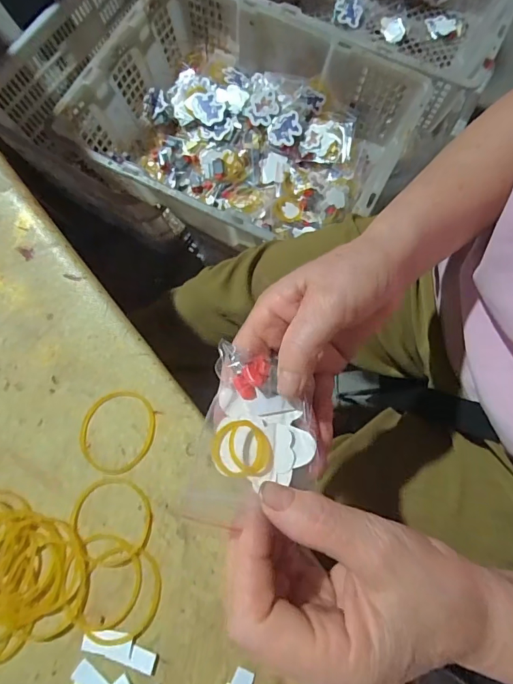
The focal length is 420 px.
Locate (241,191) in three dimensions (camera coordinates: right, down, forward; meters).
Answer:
(-0.025, -0.273, 0.718)

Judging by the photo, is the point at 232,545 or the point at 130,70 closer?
the point at 232,545

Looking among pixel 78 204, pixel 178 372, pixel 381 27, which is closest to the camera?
pixel 178 372

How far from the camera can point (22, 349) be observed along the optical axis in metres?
0.302

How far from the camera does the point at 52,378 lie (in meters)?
0.299

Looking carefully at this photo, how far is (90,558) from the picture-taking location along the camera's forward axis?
0.283 meters

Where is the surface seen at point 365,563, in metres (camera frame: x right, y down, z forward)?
(0.049, 0.094, 0.198)

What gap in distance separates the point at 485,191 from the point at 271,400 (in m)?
0.210

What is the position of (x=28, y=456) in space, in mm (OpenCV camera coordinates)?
(-145, 69, 294)

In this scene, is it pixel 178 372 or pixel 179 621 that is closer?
pixel 179 621

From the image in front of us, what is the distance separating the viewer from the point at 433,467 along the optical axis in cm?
38.8

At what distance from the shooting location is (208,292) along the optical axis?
495mm

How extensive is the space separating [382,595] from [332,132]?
704 mm

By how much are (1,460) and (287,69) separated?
0.757 meters

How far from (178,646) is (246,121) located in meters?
0.708

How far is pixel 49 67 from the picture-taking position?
2.805 ft

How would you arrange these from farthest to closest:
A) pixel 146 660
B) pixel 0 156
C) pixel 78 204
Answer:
pixel 78 204 > pixel 0 156 > pixel 146 660

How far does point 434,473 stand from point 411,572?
0.688 feet

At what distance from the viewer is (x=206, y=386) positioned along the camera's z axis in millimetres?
628

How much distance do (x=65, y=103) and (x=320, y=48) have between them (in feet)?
1.370

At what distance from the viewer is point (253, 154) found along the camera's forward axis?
70.2 centimetres

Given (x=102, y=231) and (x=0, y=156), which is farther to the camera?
(x=102, y=231)

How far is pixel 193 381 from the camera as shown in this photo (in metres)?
0.628
